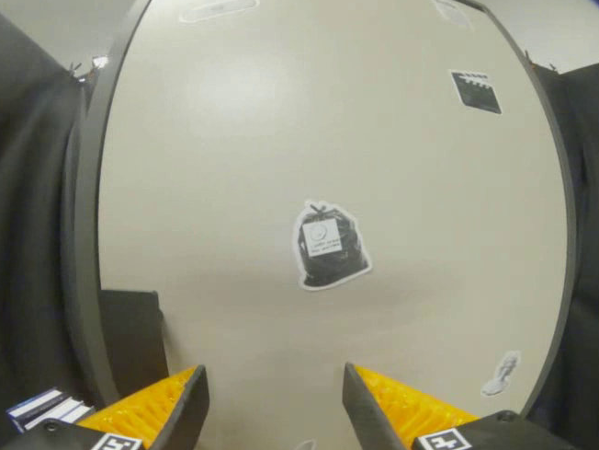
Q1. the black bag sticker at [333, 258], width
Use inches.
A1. 1.2 in

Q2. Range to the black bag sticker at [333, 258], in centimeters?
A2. 13.0 cm

